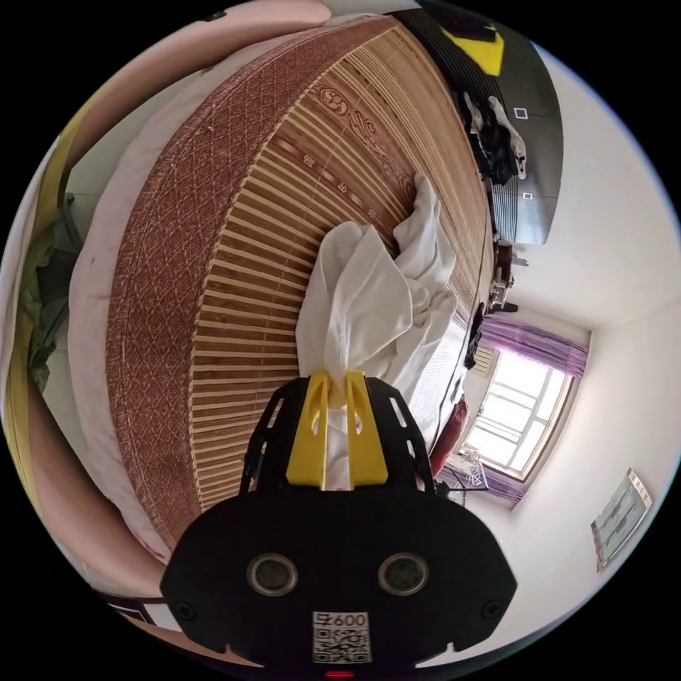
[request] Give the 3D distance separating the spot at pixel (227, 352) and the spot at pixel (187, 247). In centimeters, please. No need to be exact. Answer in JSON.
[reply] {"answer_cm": 9}
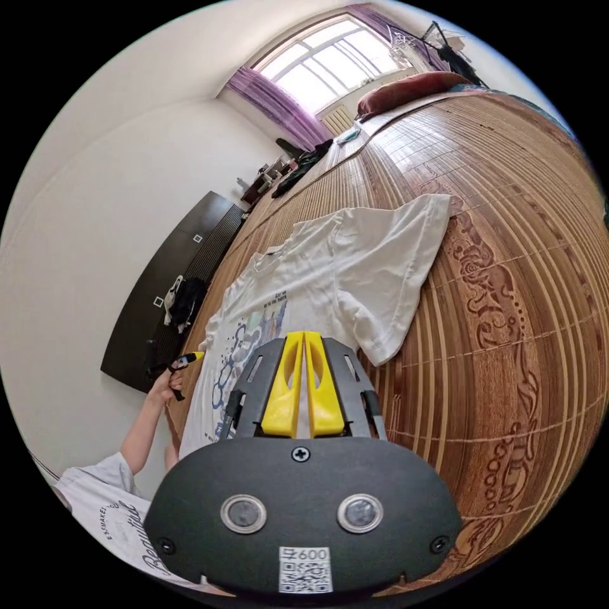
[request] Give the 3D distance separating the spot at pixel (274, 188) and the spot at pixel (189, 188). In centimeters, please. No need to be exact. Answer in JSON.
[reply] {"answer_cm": 116}
